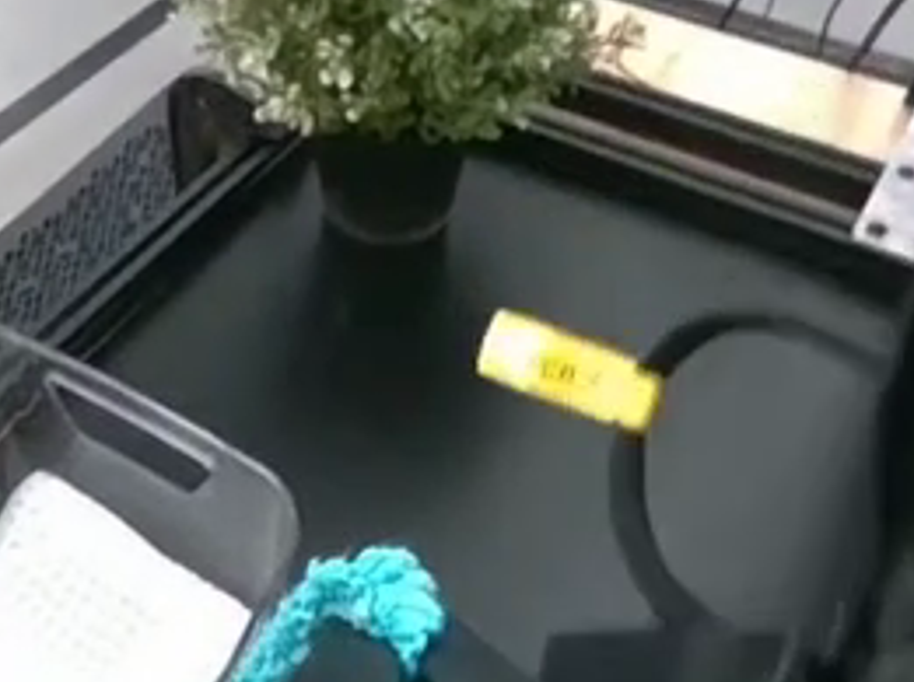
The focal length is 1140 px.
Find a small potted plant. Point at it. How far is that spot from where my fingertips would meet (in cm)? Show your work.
Where the fingertips would meet: at (401, 671), depth ≈ 11.0 cm
Small potted plant: at (393, 8), depth ≈ 42.7 cm
Forward = object depth - fingertip depth = 42.7 - 11.0 = 31.7 cm
Right of the fingertips ≈ 2.7 cm
Down from the fingertips ≈ -19.5 cm
Straight-line distance = √(forward² + right² + down²) = √(31.7² + 2.7² + (-19.5)²) = 37.3 cm
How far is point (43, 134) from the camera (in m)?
2.102
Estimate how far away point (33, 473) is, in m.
0.450
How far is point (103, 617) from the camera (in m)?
0.415
